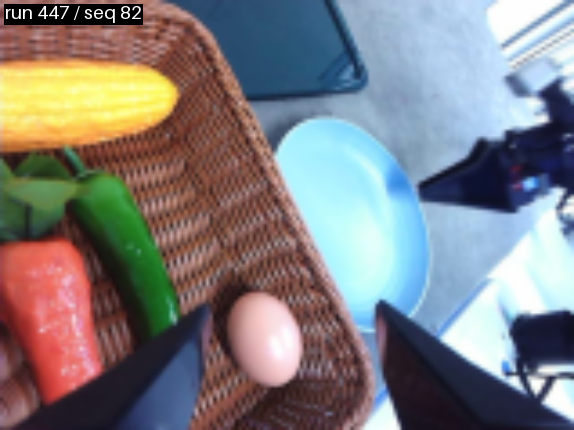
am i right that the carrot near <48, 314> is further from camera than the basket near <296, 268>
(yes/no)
No
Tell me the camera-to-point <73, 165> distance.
0.220 metres
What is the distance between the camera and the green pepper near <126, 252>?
0.220 metres
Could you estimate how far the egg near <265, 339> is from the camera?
0.246 metres
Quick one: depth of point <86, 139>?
0.229 metres
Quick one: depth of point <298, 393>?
0.277 metres
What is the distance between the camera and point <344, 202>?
0.400 metres
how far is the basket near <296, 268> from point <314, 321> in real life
0.038 metres
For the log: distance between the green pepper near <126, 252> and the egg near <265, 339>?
0.095 metres
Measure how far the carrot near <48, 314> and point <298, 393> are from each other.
0.164 metres
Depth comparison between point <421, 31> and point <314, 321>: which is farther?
Point <421, 31>
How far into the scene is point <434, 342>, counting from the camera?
0.098 metres
